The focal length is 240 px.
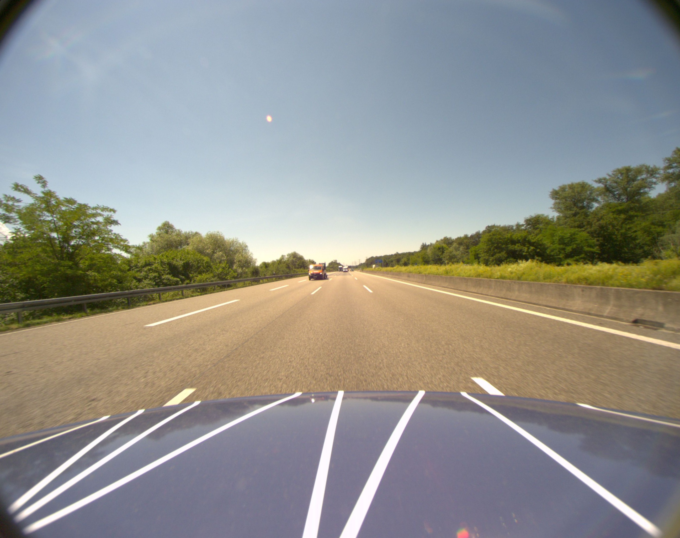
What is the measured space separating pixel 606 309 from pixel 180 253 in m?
27.2

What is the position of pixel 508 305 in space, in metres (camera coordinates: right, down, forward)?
(6.54, 1.31, 9.33)

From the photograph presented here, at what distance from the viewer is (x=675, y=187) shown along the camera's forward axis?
62975 millimetres

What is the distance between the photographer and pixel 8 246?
12.6m

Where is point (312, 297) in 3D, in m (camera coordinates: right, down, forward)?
(-1.70, 1.50, 14.15)

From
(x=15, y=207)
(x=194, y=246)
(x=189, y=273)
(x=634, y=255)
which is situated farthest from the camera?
(x=634, y=255)

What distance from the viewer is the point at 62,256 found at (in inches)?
468

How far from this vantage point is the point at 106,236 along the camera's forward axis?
40.3ft

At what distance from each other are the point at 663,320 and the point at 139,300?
2155cm

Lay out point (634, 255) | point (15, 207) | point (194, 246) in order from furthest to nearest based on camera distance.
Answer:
point (634, 255) > point (194, 246) > point (15, 207)

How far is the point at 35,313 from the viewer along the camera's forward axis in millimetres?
8004

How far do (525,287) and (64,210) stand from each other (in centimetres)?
2217

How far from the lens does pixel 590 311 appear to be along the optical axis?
269 inches

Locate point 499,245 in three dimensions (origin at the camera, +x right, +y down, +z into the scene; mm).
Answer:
(32852, -5494, 49637)

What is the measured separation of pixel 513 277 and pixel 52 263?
2271cm

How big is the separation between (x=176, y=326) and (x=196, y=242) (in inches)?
1363

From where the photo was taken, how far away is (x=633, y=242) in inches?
2145

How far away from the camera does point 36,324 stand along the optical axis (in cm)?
931

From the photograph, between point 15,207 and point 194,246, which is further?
point 194,246

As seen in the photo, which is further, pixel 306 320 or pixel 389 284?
pixel 389 284

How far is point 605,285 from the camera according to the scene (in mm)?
6900

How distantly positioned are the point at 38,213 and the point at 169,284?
8.31m
